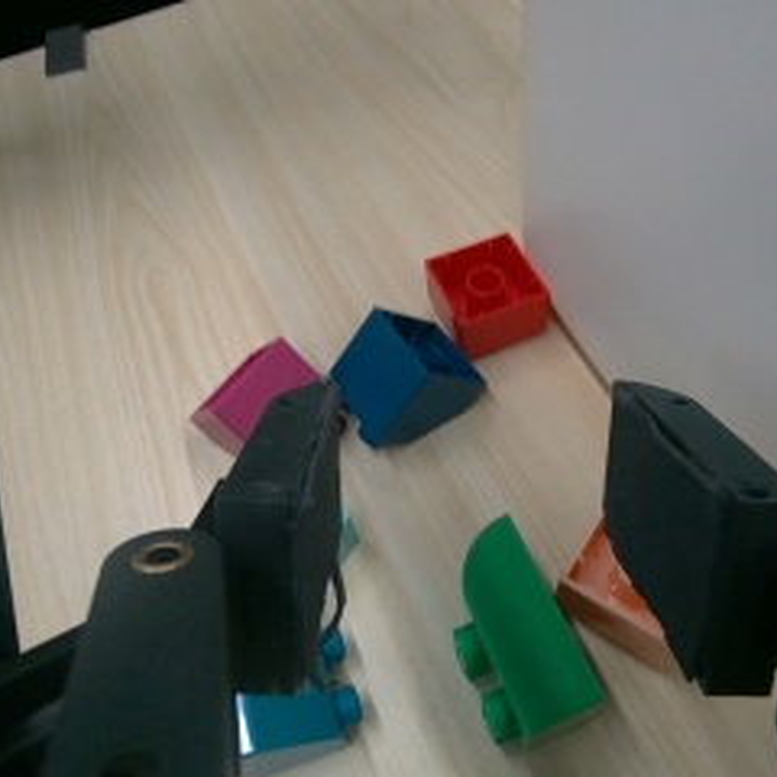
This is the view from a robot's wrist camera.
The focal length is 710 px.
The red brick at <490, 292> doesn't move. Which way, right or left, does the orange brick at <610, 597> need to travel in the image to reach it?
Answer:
left
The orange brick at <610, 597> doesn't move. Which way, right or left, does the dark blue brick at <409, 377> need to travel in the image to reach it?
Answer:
right
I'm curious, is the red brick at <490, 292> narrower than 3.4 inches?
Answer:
yes
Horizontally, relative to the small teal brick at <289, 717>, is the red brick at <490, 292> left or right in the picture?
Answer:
right
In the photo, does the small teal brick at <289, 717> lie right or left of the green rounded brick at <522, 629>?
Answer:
left
